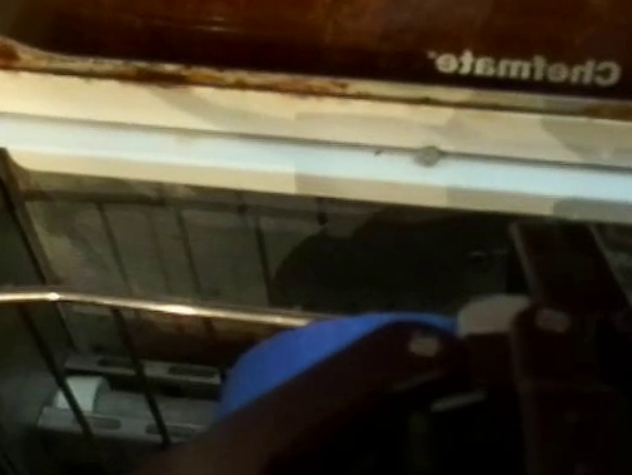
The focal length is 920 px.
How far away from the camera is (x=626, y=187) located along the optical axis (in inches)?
7.61

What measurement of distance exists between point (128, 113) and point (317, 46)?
1.87 inches

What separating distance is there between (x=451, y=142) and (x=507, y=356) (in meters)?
0.084

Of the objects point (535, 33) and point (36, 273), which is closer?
point (535, 33)

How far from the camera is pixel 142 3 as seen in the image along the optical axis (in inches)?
8.65

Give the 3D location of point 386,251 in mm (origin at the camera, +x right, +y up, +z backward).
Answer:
(19, -3, -239)

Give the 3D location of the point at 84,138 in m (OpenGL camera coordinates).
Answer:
(-0.053, 0.023, -0.215)

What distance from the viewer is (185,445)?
10.3 cm

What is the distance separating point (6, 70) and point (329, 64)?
7.4 centimetres

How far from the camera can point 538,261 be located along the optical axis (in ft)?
0.485

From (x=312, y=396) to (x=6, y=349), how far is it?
15.8 cm

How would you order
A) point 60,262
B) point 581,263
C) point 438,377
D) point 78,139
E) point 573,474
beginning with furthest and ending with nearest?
point 60,262 > point 78,139 > point 581,263 > point 438,377 > point 573,474

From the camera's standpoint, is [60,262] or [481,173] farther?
[60,262]

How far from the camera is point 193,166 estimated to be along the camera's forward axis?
8.27 inches

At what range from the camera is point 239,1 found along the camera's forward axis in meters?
0.214

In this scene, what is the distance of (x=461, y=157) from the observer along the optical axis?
0.660ft

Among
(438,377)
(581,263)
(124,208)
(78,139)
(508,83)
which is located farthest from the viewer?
(124,208)

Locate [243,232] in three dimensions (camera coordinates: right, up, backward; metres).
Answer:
(-0.019, 0.002, -0.245)

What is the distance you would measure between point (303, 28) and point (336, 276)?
2.75 inches

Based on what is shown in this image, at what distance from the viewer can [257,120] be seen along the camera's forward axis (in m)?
0.204

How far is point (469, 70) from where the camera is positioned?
183 millimetres

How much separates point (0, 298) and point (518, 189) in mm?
112
